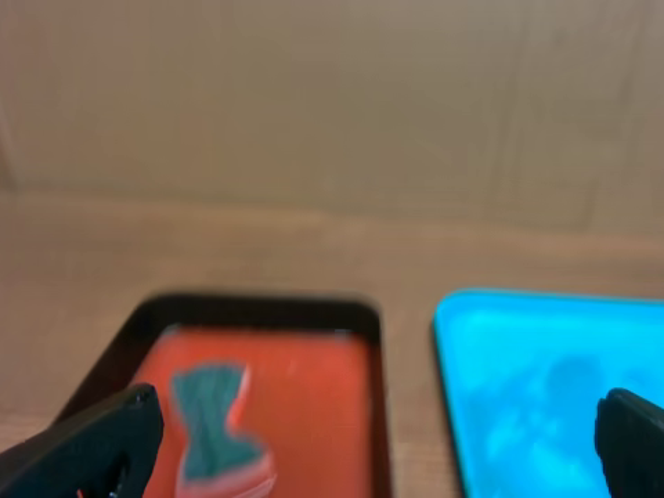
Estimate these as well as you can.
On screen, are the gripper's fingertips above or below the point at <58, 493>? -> In the image, the gripper's fingertips are above the point at <58, 493>.
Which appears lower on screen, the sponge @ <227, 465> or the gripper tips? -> The sponge @ <227, 465> is lower in the photo.
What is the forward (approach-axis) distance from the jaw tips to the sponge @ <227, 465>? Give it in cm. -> About 9.4 cm, forward only.
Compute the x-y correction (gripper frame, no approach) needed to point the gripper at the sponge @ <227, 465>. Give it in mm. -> The gripper should go 81 mm to the left and 137 mm down.
